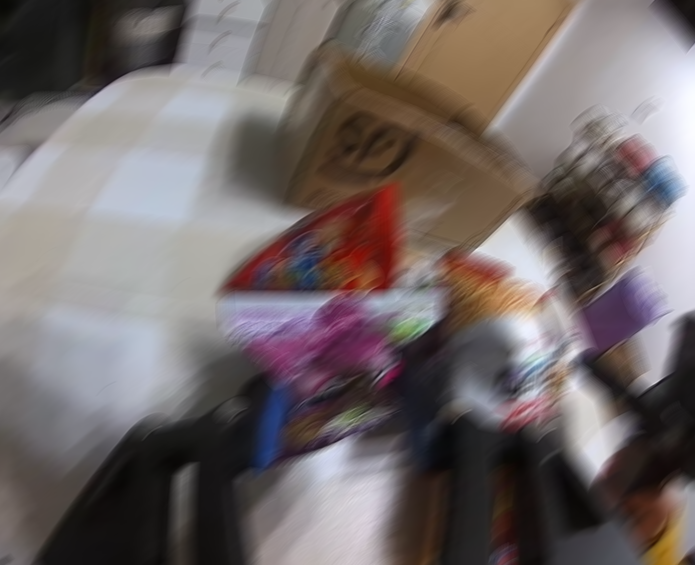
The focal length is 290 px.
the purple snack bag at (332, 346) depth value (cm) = 10.1
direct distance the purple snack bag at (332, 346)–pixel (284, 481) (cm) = 10.8
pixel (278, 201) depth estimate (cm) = 27.1
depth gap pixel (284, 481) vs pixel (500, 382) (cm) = 2.9
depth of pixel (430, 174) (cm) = 22.0
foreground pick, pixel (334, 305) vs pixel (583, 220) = pixel (334, 305)
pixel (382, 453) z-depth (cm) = 17.5
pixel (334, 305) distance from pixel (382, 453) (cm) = 13.5
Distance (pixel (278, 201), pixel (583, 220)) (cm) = 207.6
